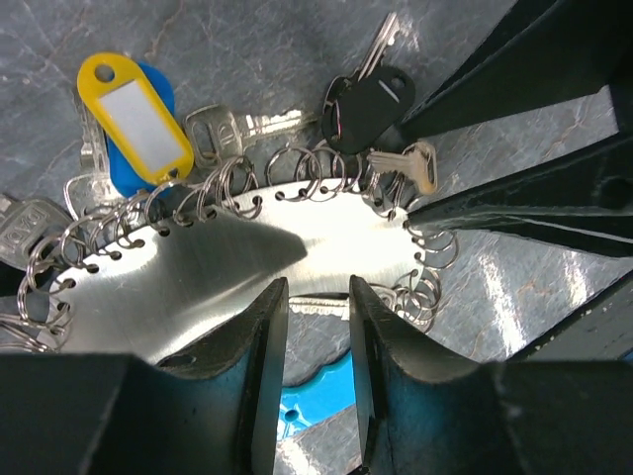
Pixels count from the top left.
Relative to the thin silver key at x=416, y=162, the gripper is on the left.
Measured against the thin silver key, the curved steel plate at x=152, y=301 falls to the left in the image.
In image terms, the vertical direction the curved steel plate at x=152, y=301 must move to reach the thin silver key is up.
